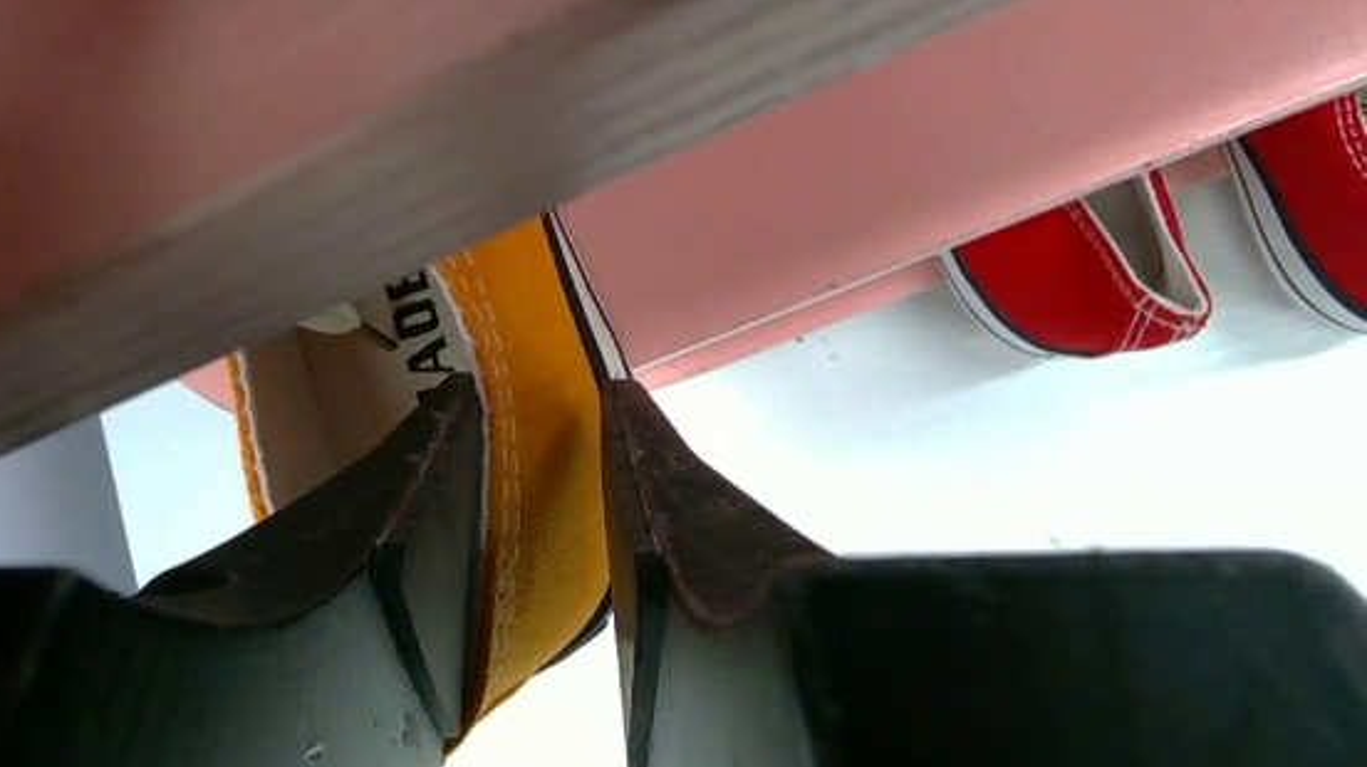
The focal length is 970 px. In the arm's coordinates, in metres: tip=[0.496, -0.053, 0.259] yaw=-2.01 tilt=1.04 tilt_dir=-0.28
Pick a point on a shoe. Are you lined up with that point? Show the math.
Shoe: pixel (1095, 278)
Where the gripper would land if it went straight down: (543, 391)
Gap right in the image: about 0.110 m
Gap up in the image: about 0.031 m
Image right, in the arm's axes = (cos(yaw), sin(yaw)) = (cos(-2.01), sin(-2.01)) = (-0.425, -0.905)
Image up, in the arm's axes = (-sin(yaw), cos(yaw)) = (0.905, -0.425)
Move = gap right * image right + gap up * image up = 0.110 * (-0.425, -0.905) + 0.031 * (0.905, -0.425) = (-0.019, -0.113) m
Target = tip + move = (0.496, -0.053) + (-0.019, -0.113) = (0.477, -0.166) m
Length of the move = sqrt((-0.019)^2 + (-0.113)^2) = 0.115 m
Lined up (within 0.02 m)? 0.115 >= 0.02, so no
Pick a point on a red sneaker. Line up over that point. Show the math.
Red sneaker: pixel (1298, 167)
Where the gripper would land if it went straight down: (543, 391)
Gap right in the image: about 0.166 m
Gap up in the image: about 0.060 m
Image right, in the arm's axes = (cos(yaw), sin(yaw)) = (cos(-2.01), sin(-2.01)) = (-0.425, -0.905)
Image up, in the arm's axes = (-sin(yaw), cos(yaw)) = (0.905, -0.425)
Move = gap right * image right + gap up * image up = 0.166 * (-0.425, -0.905) + 0.060 * (0.905, -0.425) = (-0.016, -0.176) m
Target = tip + move = (0.496, -0.053) + (-0.016, -0.176) = (0.480, -0.229) m
Length of the move = sqrt((-0.016)^2 + (-0.176)^2) = 0.177 m
Lined up before the move (within 0.02 m)? 0.177 >= 0.02, so no
